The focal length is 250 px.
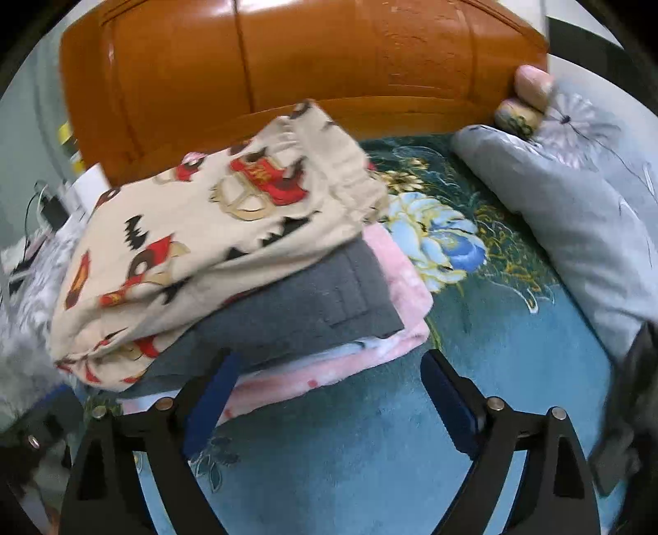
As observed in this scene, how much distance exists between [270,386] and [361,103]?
582mm

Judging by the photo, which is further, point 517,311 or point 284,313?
point 517,311

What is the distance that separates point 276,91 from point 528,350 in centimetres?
58.7

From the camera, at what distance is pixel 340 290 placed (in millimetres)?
123

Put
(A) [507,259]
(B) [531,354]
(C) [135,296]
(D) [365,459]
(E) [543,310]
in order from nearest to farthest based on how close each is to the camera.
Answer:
(C) [135,296]
(D) [365,459]
(B) [531,354]
(E) [543,310]
(A) [507,259]

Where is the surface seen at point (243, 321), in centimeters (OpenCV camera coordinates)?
(-4.3, 1.9, 12.1)

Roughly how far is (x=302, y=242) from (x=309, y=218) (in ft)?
0.05

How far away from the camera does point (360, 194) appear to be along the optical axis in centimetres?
13.8

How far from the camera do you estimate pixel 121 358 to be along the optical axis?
119mm

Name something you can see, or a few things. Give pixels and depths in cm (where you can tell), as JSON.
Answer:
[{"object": "grey flowered pillow", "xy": [576, 214]}, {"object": "orange wooden headboard", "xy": [287, 61]}, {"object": "grey garment", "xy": [304, 312], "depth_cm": 12.3}]

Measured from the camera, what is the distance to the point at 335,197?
13.6 cm

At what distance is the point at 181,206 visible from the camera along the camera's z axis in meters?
0.14

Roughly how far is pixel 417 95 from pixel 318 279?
0.64 m

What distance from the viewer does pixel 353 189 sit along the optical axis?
0.455ft

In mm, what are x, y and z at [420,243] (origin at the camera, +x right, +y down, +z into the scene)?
(119, -51, 309)

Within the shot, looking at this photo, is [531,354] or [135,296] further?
[531,354]

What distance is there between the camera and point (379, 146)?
0.51 meters

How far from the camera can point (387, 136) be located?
54.8cm
